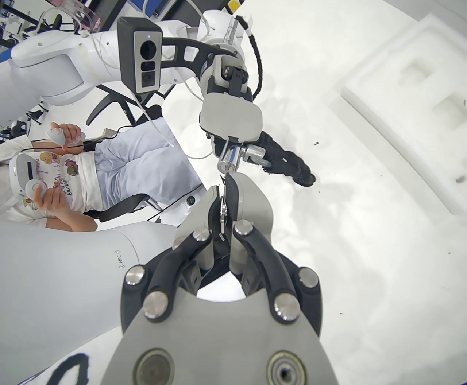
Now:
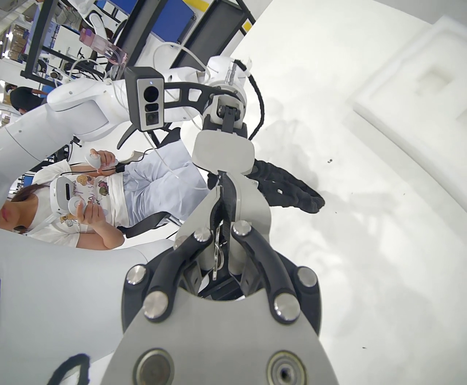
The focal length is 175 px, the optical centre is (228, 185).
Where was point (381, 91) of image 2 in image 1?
[369, 79]
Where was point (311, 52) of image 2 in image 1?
[304, 34]
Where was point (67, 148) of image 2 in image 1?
[24, 126]
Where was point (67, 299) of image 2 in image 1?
[46, 283]
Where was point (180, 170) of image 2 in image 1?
[161, 150]
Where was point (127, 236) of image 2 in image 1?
[101, 220]
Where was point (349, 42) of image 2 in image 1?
[340, 28]
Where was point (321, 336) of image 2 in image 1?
hidden
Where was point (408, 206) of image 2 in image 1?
[384, 186]
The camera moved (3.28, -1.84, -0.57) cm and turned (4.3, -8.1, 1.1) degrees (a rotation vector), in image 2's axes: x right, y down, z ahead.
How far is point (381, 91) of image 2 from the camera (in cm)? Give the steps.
Same point in image 1: (369, 79)
Lens distortion: too large to triangulate
Depth: about 28.7 cm
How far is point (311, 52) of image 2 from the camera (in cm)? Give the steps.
Same point in image 1: (304, 34)
Lens distortion: too large to triangulate
Depth: about 40.3 cm
